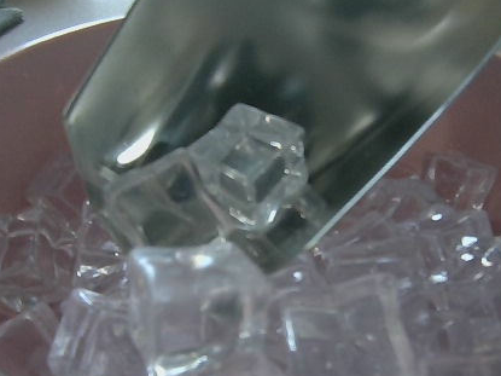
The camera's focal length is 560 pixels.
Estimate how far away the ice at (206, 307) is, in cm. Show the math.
True size ≈ 2.5 cm
Endpoints: (133, 315), (262, 302)
Apparent size = √((262 − 133)² + (315 − 302)²) = 130 px
Distance = focal length × true size ÷ apparent size = 560 × 2.5 ÷ 130 = 10.8 cm
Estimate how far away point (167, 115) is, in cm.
15.0
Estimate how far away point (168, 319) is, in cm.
10.3
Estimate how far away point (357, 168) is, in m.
0.143
